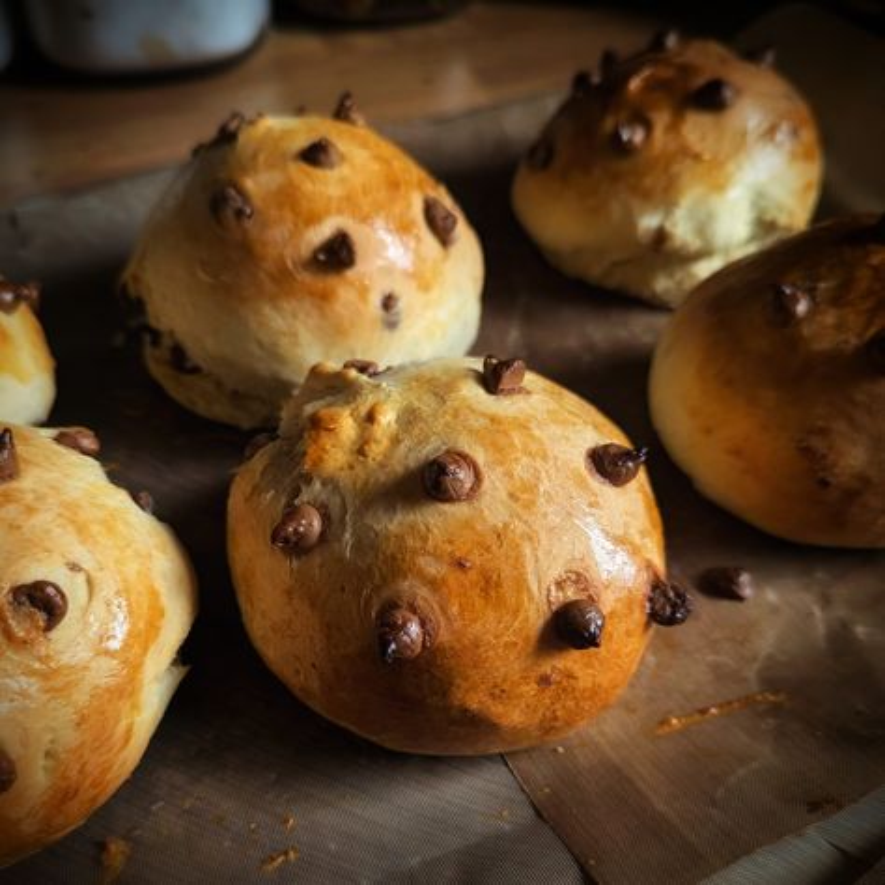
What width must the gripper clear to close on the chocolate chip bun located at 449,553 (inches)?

approx. 3.1 in

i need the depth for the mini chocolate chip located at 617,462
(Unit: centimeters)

approx. 29.4 cm

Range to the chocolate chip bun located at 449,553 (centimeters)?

approx. 28.0 cm

